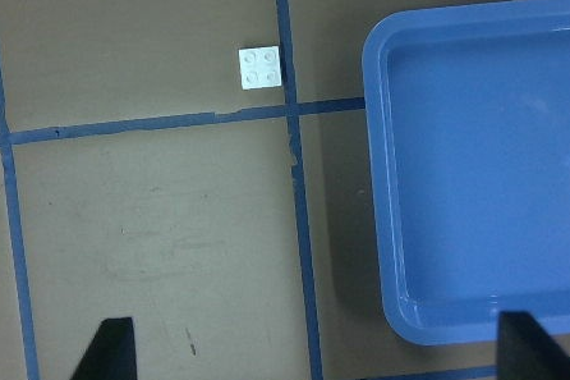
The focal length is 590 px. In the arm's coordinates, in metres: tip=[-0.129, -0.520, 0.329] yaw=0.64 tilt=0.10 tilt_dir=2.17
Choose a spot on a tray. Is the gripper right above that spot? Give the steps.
Tray: at (519, 115)
Spot straight below the gripper: (282, 179)
Gap right in the picture ≈ 0.196 m
Gap up in the picture ≈ 0.049 m
Picture right, in the arm's axes = (cos(yaw), sin(yaw)) = (cos(0.64), sin(0.64)) = (0.802, 0.597)
Picture up, in the arm's axes = (-sin(yaw), cos(yaw)) = (-0.597, 0.802)
Move = gap right × picture right + gap up × picture up = 0.196 × (0.802, 0.597) + 0.049 × (-0.597, 0.802) = (0.128, 0.156) m
Goal = tip + move = (-0.129, -0.520) + (0.128, 0.156) = (-0.001, -0.364) m
Distance to move = √(0.128² + 0.156²) = 0.202 m
Lined up (within 0.02 m)? 0.202 ≥ 0.02, so no
